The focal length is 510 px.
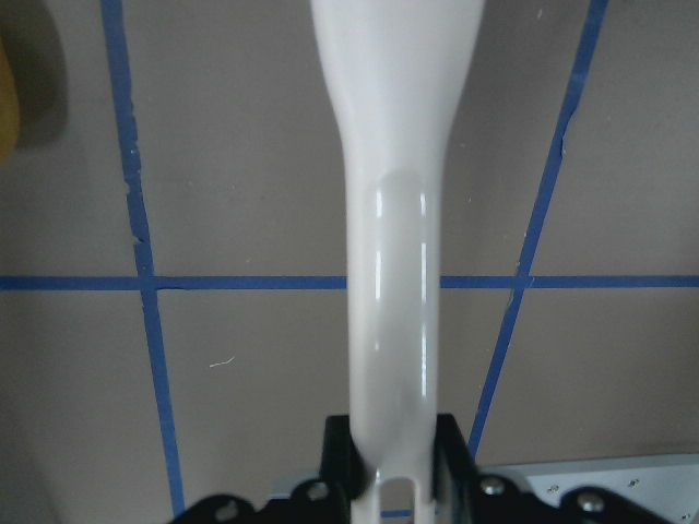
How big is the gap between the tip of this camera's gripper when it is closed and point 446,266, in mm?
191

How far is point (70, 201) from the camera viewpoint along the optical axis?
28.4 cm

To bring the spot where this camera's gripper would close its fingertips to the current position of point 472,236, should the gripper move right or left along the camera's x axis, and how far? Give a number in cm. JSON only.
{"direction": "right", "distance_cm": 6.6}

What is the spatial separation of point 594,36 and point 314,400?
29.7 cm

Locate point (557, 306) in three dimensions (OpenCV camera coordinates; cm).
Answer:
(14.9, 3.1, 36.5)

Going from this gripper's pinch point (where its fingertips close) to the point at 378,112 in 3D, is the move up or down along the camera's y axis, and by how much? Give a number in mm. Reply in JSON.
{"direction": "up", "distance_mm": 91}

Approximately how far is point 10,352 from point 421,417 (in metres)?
0.311

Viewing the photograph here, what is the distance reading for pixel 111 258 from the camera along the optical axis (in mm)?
304

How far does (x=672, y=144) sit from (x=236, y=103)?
26.3 centimetres

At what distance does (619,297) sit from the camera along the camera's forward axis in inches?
14.49

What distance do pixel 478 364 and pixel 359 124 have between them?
0.305m

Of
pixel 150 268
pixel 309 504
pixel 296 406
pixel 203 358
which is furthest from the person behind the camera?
pixel 296 406

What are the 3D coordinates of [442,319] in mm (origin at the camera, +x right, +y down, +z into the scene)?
(65, 39, 358)

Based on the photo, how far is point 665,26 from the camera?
276mm

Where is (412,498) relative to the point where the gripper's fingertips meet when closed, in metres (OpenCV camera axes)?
(0.004, 0.006, -0.023)

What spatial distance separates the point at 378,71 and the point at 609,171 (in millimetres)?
259

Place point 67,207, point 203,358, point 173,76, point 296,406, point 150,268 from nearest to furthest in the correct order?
point 173,76, point 67,207, point 150,268, point 203,358, point 296,406

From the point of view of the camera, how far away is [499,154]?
302mm

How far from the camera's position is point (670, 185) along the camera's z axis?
32.6 cm

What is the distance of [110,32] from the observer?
0.805 ft

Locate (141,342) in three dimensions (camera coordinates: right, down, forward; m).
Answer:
(-0.139, 0.052, 0.336)

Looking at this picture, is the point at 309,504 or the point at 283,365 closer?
the point at 309,504

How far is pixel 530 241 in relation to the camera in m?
0.334

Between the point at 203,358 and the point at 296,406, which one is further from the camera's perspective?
the point at 296,406

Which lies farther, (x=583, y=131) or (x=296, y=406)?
(x=296, y=406)

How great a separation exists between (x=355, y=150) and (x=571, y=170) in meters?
0.240

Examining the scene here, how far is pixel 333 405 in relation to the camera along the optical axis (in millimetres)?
386
